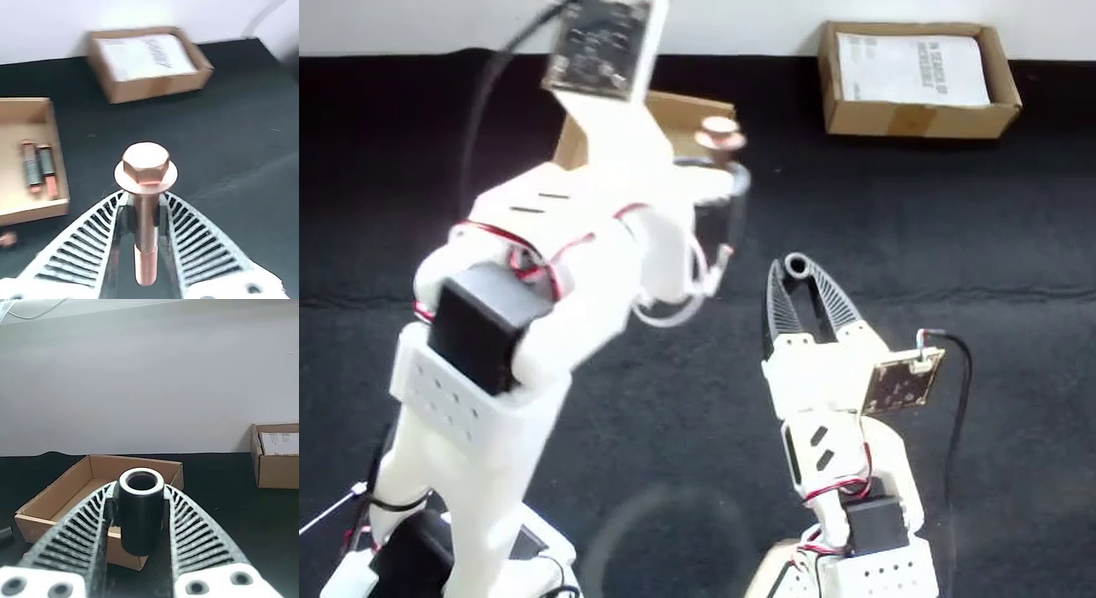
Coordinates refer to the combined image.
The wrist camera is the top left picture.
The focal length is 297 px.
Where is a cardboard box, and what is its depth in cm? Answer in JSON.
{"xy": [57, 157], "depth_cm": 40.1}
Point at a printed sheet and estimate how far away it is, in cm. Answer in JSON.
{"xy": [143, 56], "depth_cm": 51.8}
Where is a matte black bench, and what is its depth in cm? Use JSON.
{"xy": [261, 145], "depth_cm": 55.8}
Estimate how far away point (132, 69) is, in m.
0.491
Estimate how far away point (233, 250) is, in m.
0.094
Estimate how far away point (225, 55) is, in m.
0.674
